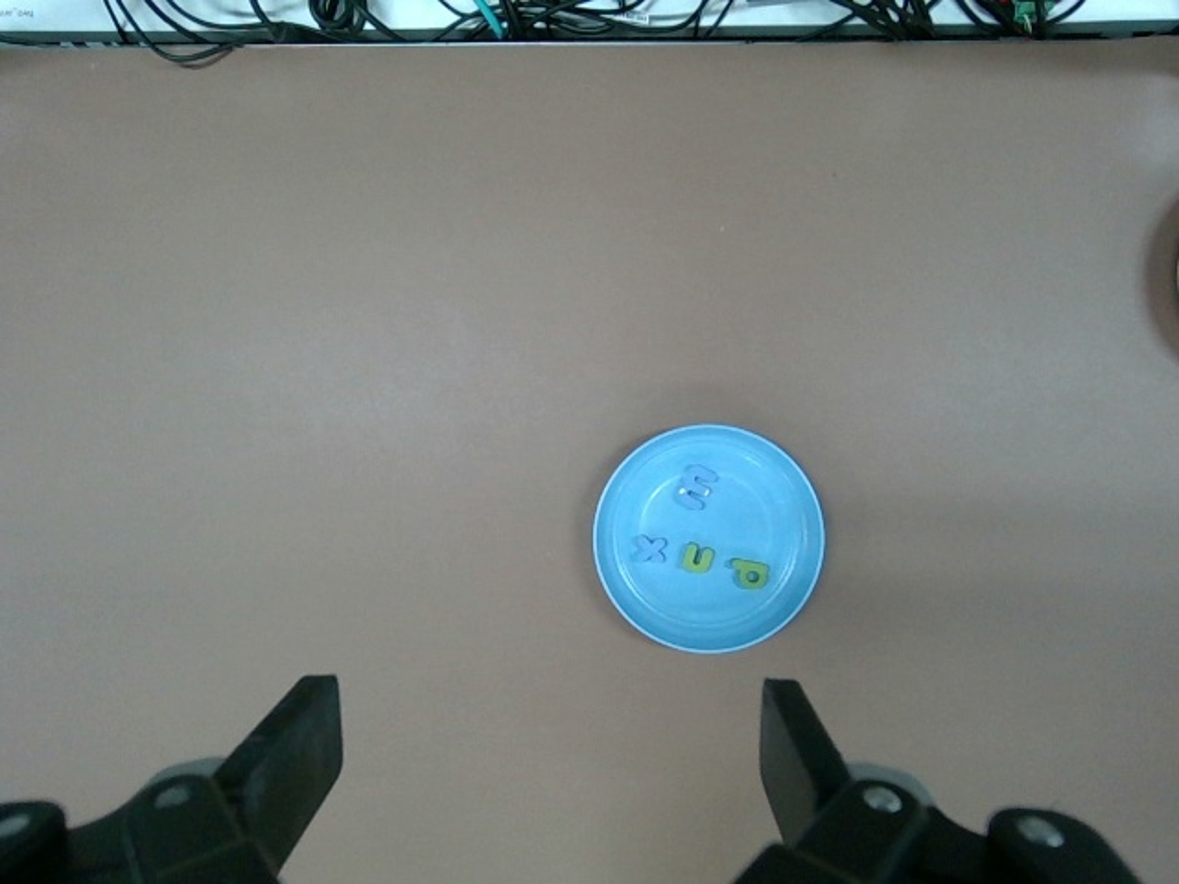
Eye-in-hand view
Query: Planning a pinch grasp on the blue plate: how wide is it in cm? No need to be exact. Digits only.
Result: 20
Query: please estimate depth for the blue plate
(in cm) No need to be exact. Digits only.
Result: 64
